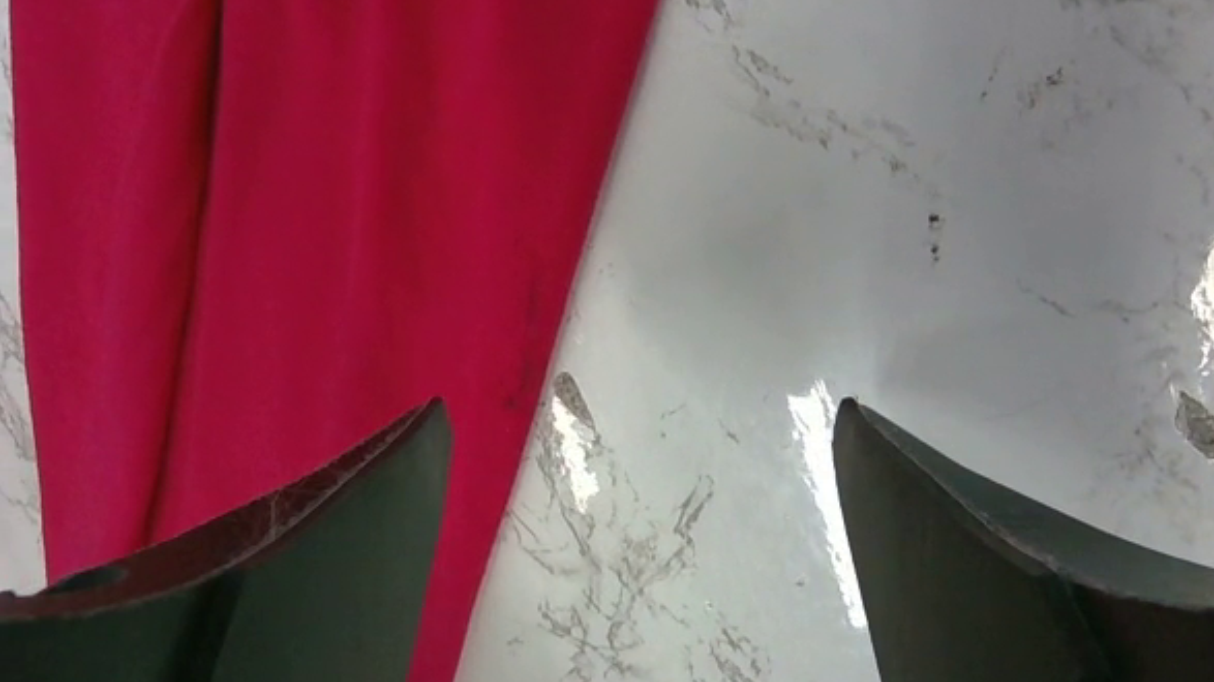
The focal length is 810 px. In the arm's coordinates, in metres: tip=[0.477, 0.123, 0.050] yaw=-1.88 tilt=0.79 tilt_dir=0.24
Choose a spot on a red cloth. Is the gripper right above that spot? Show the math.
Red cloth: pixel (329, 46)
Where the gripper would land: (711, 376)
Offset right in the image ≈ -0.093 m
Offset up in the image ≈ 0.073 m
Image right, in the arm's axes = (cos(yaw), sin(yaw)) = (cos(-1.88), sin(-1.88)) = (-0.304, -0.953)
Image up, in the arm's axes = (-sin(yaw), cos(yaw)) = (0.953, -0.304)
Move = offset right × image right + offset up × image up = -0.093 × (-0.304, -0.953) + 0.073 × (0.953, -0.304) = (0.098, 0.066) m
Goal = tip + move = (0.477, 0.123) + (0.098, 0.066) = (0.575, 0.189) m
Length of the move = √(0.098² + 0.066²) = 0.118 m
Lined up (within 0.02 m)? 0.118 ≥ 0.02, so no
